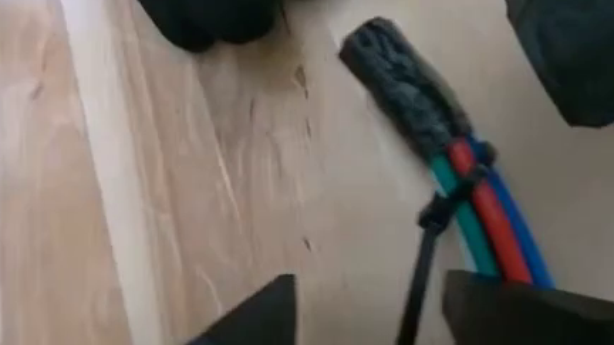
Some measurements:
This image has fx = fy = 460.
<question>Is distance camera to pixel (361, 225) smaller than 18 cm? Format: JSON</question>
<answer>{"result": true}</answer>
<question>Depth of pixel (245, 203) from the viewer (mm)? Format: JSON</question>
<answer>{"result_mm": 116}</answer>
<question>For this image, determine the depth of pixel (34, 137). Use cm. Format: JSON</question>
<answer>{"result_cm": 14.1}</answer>
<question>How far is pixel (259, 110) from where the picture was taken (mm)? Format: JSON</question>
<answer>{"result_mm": 121}</answer>
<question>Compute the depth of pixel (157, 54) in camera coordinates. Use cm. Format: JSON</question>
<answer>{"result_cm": 13.4}</answer>
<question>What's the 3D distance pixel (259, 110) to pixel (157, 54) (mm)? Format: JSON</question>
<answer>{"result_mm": 37}</answer>
